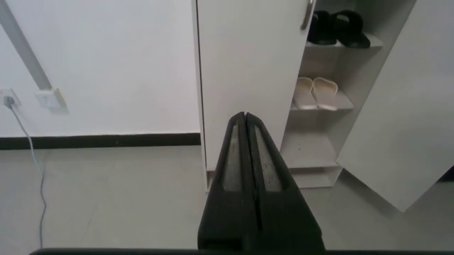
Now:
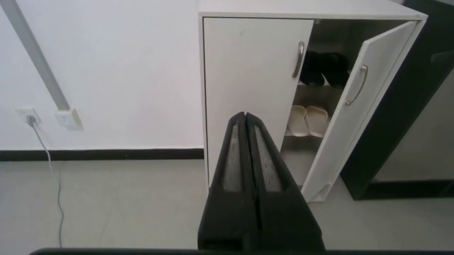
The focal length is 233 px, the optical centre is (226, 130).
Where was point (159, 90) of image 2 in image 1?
[149, 64]
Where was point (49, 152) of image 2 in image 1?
[31, 138]
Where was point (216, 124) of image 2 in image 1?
[212, 90]
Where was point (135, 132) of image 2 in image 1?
[126, 115]
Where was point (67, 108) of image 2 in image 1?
[49, 88]
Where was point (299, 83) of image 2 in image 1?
[307, 43]
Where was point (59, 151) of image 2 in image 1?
[43, 138]
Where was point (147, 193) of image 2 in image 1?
[139, 181]
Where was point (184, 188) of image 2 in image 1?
[179, 176]
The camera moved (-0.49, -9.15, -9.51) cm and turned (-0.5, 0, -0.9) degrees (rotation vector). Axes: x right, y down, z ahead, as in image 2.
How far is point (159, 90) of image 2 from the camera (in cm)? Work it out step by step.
Match in image 1: (149, 64)
Lens distortion: small
Without the rotation = (149, 64) rotated by (0.5, 0, 0.9) degrees = (150, 61)
Shift in y = 61 - 90 = -29 px
Pixels from centre = 61 - 130 = -69 px
Depth = (focal length * move down - pixels from centre * move ahead) / shift = (233 * (-9.15) - (-69) * (-9.51)) / (-29) = (-2131.95 - 656.19) / (-29) = -2788.14 / (-29) = 96.1 cm
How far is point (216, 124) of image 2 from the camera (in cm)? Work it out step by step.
Match in image 1: (212, 90)
Lens distortion: small
Without the rotation = (212, 90) rotated by (0.5, 0, 0.9) degrees = (213, 88)
Shift in y = 88 - 124 = -36 px
Pixels from centre = 88 - 130 = -42 px
Depth = (focal length * move down - pixels from centre * move ahead) / shift = (233 * (-9.15) - (-42) * (-9.51)) / (-36) = (-2131.95 - 399.42) / (-36) = -2531.37 / (-36) = 70.3 cm
